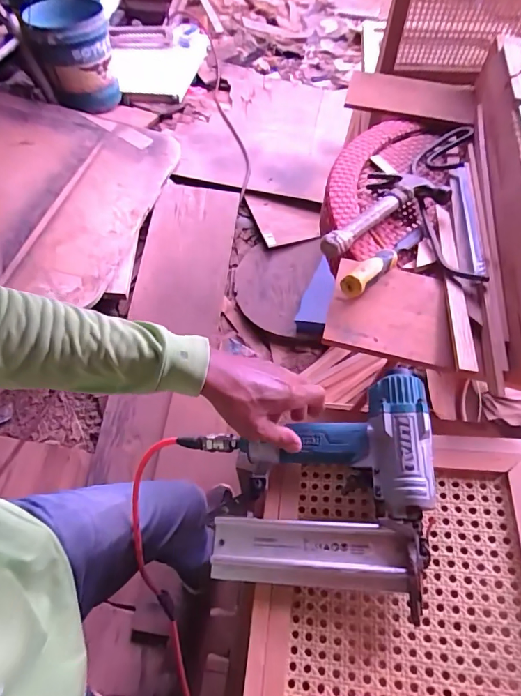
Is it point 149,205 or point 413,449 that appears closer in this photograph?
point 413,449

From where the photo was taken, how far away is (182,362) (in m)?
0.40

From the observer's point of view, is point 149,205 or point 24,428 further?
point 149,205

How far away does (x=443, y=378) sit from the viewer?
3.903ft

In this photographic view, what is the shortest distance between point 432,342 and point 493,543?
9.03 inches

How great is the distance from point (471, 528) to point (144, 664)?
108.6 cm

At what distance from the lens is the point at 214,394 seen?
0.42 metres

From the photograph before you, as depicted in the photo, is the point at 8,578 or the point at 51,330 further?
the point at 8,578

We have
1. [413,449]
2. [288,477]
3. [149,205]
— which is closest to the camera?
[413,449]

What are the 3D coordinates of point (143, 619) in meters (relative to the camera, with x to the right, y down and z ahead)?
(-0.321, 0.741, 1.156)

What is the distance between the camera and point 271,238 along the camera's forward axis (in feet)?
5.13

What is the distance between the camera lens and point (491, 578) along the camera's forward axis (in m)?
0.42

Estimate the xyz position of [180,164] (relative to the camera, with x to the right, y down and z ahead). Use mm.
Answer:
(-320, -734, 1700)

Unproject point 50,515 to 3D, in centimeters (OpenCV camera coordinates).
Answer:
(-27.5, 21.9, 55.4)

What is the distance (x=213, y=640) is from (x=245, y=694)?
63.8 centimetres

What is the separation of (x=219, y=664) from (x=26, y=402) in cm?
96.0

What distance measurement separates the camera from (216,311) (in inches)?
59.48

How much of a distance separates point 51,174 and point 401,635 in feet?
5.51

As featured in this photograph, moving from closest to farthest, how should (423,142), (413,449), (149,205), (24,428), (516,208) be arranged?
(413,449), (516,208), (423,142), (24,428), (149,205)

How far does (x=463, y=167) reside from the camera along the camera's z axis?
0.73 metres

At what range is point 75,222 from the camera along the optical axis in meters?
1.41

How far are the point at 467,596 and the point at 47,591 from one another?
450 mm

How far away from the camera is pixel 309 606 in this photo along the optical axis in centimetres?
43.7
